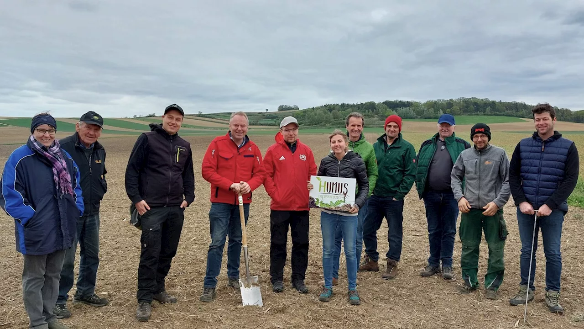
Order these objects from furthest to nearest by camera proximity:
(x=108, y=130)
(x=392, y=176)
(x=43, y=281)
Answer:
(x=108, y=130) > (x=392, y=176) > (x=43, y=281)

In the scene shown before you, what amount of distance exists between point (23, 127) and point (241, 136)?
209ft

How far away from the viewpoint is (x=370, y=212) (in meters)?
6.07

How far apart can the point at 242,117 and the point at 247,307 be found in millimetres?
2489

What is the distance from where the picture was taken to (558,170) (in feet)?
15.2

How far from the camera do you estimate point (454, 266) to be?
20.7ft

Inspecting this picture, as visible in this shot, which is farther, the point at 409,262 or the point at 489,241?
the point at 409,262

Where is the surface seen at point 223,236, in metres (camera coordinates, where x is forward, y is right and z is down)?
(5.05, -0.94, 0.99)

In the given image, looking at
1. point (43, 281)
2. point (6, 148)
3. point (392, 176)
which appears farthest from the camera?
point (6, 148)

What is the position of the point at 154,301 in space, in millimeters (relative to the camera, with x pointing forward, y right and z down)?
(4852, -1808, 1808)

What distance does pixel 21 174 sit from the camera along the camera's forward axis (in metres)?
3.73

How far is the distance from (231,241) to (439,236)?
10.9 feet

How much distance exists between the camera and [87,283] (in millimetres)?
4719

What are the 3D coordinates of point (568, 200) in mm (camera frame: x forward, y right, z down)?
(10875, 8167, 1072)

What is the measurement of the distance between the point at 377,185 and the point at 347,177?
1.05 m

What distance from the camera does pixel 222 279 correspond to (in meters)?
5.61

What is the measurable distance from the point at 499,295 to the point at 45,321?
5.68m

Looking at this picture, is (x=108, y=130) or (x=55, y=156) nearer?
(x=55, y=156)

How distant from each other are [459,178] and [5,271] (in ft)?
23.4

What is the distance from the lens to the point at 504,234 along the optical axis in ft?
16.7

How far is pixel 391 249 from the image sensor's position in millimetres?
5875

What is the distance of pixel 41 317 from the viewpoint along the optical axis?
3908 mm
